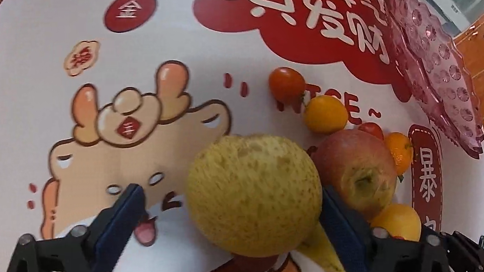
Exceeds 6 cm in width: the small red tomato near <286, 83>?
nope

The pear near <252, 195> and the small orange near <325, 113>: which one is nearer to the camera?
the pear

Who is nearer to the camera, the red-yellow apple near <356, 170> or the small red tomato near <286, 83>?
the red-yellow apple

